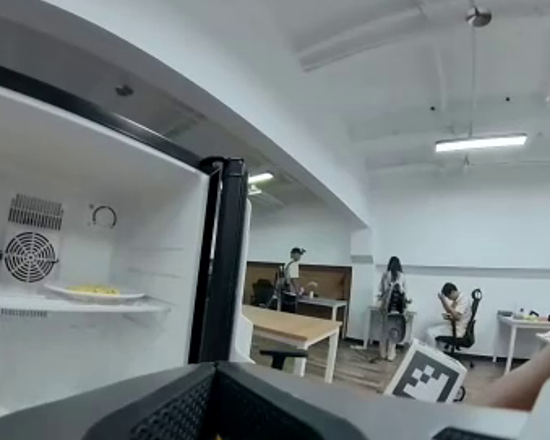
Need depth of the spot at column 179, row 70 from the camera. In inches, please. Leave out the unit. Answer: 49.2
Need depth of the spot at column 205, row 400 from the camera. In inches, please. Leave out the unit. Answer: 3.2
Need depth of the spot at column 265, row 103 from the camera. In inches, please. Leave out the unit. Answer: 78.2
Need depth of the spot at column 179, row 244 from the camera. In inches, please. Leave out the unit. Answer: 13.0
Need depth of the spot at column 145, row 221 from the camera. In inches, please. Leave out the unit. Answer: 14.9
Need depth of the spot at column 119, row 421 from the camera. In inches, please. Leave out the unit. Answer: 1.8
